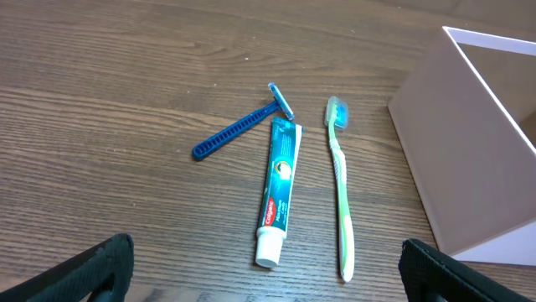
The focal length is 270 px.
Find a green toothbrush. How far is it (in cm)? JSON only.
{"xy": [337, 112], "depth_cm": 30.3}
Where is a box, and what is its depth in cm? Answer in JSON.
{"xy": [462, 105], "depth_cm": 22.1}
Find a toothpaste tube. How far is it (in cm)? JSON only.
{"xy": [286, 129], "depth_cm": 26.6}
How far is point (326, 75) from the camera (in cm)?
34.9
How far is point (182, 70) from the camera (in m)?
0.311
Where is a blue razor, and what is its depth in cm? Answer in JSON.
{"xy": [224, 137], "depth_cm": 25.4}
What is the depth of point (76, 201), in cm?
20.3
